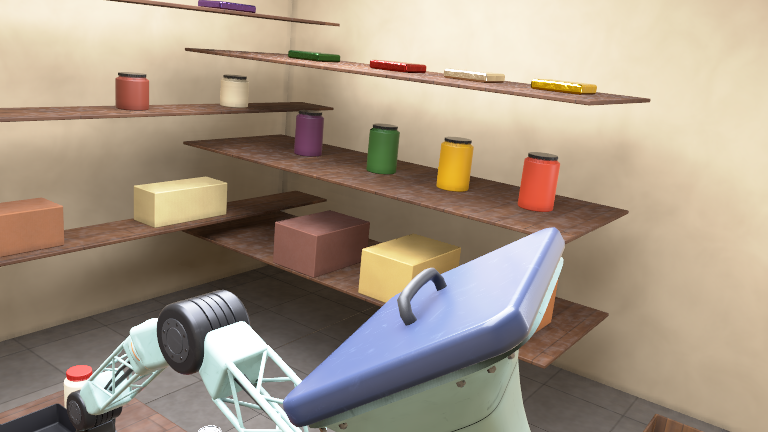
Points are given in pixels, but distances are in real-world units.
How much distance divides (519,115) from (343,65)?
126.2 cm

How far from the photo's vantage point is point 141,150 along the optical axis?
14.983 feet

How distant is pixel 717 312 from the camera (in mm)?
3805

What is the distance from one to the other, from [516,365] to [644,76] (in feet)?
12.21

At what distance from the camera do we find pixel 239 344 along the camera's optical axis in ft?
3.45

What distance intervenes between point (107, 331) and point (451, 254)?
92.48 inches

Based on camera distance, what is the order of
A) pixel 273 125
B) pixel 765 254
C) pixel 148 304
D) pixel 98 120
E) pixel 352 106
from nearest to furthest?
1. pixel 765 254
2. pixel 98 120
3. pixel 148 304
4. pixel 352 106
5. pixel 273 125

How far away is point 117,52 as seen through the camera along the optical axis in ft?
13.98

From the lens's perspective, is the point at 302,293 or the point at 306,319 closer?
the point at 306,319

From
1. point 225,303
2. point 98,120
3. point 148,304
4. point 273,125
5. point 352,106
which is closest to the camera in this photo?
point 225,303

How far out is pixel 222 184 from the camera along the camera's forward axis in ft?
14.08

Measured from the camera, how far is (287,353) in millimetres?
4280

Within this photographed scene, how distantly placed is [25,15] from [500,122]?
295.2 cm

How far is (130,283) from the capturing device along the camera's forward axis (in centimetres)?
474.1

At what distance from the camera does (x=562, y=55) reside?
13.511 feet

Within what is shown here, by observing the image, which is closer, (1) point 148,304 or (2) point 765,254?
(2) point 765,254

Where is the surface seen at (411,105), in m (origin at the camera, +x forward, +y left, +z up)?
(4.842, -0.202, 0.811)

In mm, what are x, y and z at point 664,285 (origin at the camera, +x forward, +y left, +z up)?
(3959, -1682, -417)

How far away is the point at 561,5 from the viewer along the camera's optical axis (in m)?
4.08

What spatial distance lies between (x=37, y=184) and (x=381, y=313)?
13.319 ft

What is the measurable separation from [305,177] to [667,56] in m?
2.98

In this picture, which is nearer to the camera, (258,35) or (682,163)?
(682,163)

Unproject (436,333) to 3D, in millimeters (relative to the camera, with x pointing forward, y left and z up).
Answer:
(411, -33, -73)
